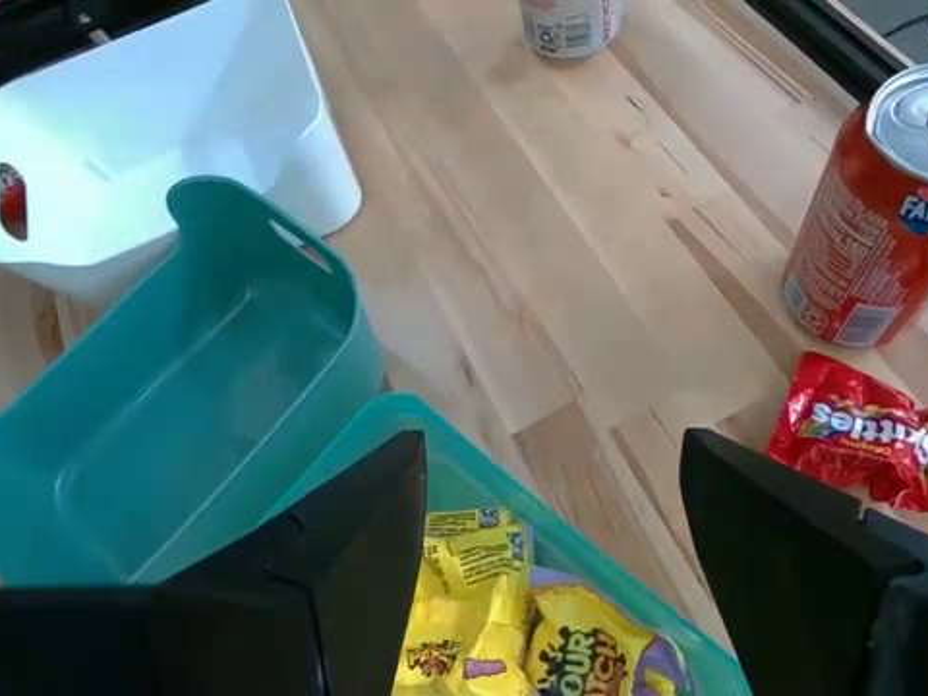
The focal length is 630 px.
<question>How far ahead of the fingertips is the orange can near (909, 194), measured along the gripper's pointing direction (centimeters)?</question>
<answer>12.2 centimeters.</answer>
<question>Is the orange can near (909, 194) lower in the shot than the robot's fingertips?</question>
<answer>No.</answer>
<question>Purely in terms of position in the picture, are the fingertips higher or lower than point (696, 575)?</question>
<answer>Higher.</answer>
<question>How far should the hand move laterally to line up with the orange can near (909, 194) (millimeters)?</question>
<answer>Right 128 millimeters.</answer>
